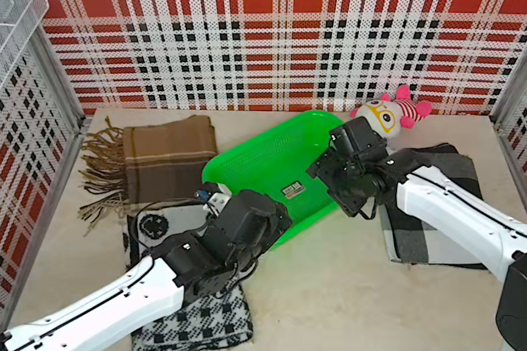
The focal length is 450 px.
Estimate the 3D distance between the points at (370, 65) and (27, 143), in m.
0.869
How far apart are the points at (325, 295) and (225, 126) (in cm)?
54.2
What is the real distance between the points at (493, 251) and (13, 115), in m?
0.980
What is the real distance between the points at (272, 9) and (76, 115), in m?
0.624
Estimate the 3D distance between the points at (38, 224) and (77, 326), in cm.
71.4
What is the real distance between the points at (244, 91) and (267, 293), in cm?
57.1
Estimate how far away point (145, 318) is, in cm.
50.3
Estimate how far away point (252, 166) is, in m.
1.051
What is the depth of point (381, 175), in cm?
62.7
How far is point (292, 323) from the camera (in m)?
0.884
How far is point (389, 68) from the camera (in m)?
1.188
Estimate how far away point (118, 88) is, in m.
1.220
